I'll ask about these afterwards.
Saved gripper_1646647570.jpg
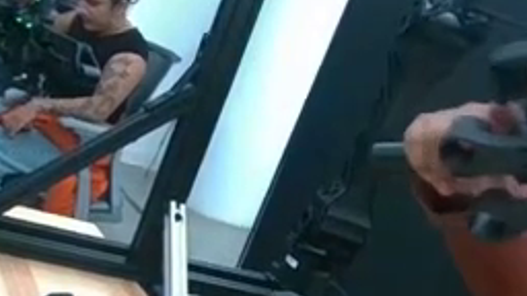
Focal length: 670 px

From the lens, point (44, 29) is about 1.97 m away.
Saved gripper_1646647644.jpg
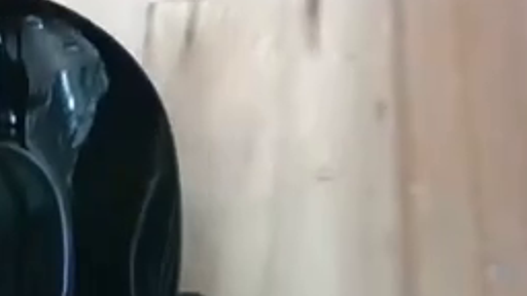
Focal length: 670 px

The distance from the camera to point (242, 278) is 0.12 m.
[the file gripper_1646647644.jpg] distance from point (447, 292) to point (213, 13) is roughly 0.08 m
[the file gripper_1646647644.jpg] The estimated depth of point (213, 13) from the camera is 0.15 m.
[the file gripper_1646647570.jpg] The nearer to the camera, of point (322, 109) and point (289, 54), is point (322, 109).
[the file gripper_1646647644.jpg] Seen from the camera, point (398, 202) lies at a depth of 0.12 m.
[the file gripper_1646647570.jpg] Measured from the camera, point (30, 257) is 0.68 m away.
